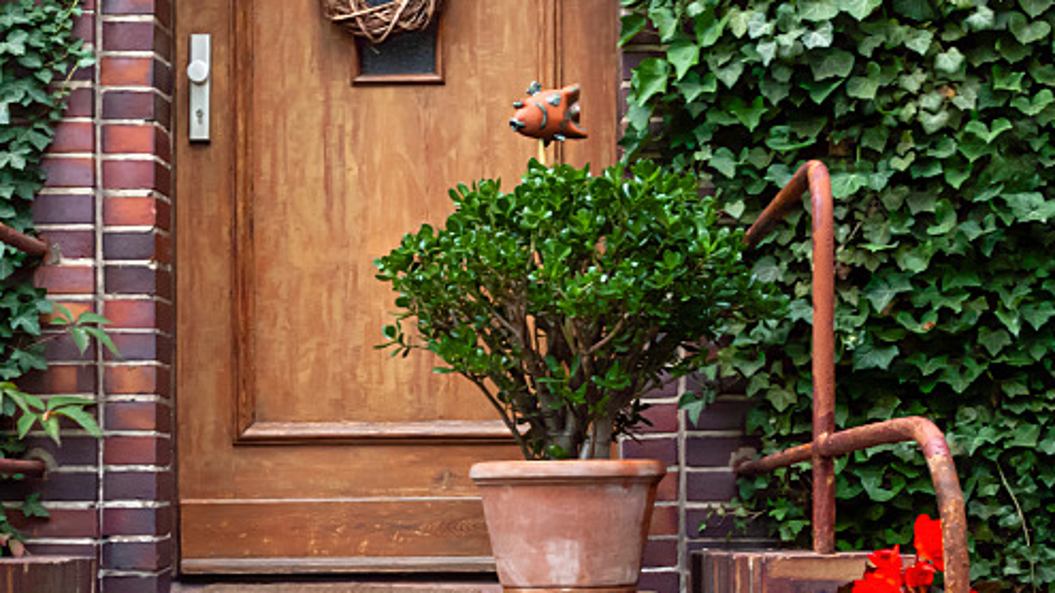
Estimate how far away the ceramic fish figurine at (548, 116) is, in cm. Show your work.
Edge pixels: (509, 120), (580, 120)
Actual size ~ 15.9 cm
Size in the image = 580 - 509 = 71 px
Focal length ~ 1810 px
Depth = focal length * actual size / size in the image = 1810 * 15.9 / 71 = 405.3 cm
